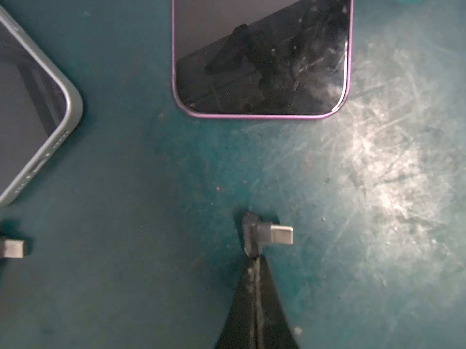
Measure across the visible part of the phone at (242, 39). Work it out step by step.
Physical size ≈ 7.2 cm
Edges: (172, 39), (351, 39)
Size in pixels = 351 - 172 = 179 px
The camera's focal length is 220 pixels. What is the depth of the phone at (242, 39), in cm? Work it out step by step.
Distance from the camera = focal length × physical size / size in pixels = 220 × 7.2 / 179 = 8.8 cm
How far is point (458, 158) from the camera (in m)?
0.088
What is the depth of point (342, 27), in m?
0.084
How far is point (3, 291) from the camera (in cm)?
10.2
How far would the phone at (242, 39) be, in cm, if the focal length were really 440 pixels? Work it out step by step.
Distance from the camera = focal length × physical size / size in pixels = 440 × 7.2 / 179 = 17.7 cm
